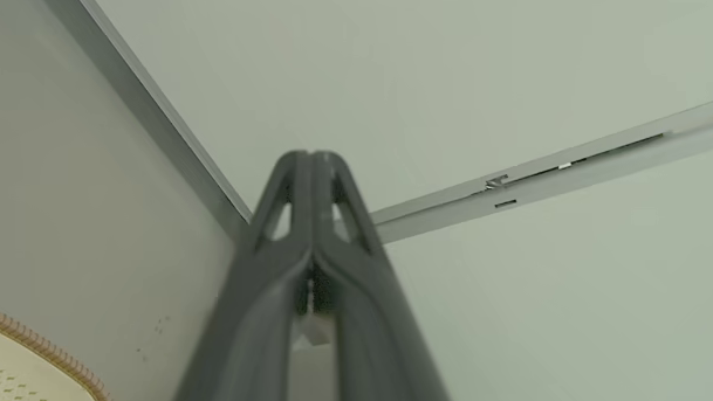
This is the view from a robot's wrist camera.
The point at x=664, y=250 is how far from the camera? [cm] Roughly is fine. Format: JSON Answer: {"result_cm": 103}
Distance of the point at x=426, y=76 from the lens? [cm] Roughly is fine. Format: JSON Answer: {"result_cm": 82}
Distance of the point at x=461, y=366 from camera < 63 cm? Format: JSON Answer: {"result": false}
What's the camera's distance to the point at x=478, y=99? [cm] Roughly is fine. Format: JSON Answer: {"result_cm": 84}
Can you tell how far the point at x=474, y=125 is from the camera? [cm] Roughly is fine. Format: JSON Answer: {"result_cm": 87}
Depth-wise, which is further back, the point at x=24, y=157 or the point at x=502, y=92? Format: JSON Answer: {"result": "point at x=502, y=92"}
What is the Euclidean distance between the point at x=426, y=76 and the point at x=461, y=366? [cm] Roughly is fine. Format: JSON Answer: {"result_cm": 68}
